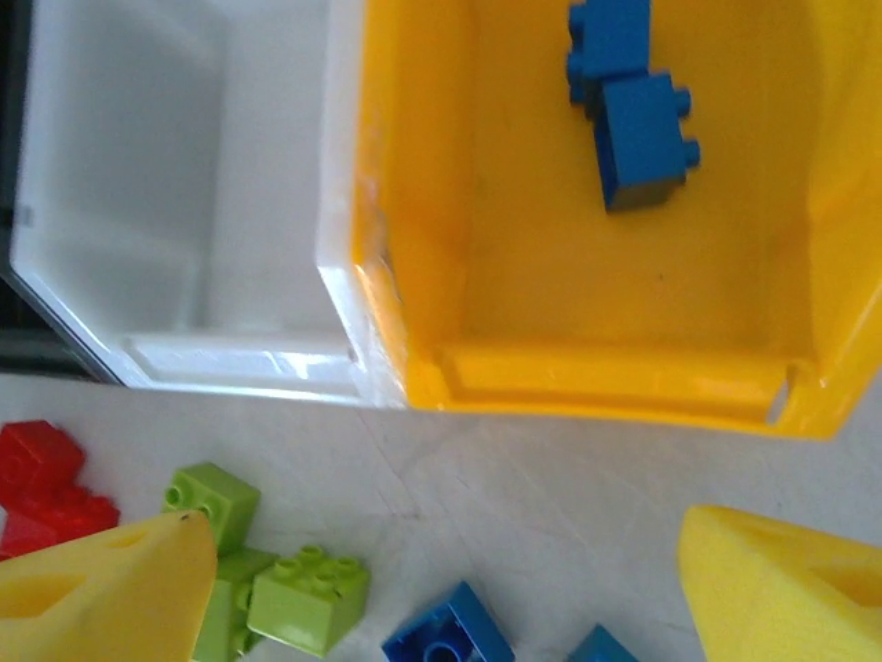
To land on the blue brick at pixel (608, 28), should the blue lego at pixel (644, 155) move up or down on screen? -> up
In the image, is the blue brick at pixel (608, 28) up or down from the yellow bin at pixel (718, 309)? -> up
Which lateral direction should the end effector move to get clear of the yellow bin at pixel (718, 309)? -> left
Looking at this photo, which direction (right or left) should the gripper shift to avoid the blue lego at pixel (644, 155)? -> left
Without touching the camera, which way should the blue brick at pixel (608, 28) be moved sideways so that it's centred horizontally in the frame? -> left
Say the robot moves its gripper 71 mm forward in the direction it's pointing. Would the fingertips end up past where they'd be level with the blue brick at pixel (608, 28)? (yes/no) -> no
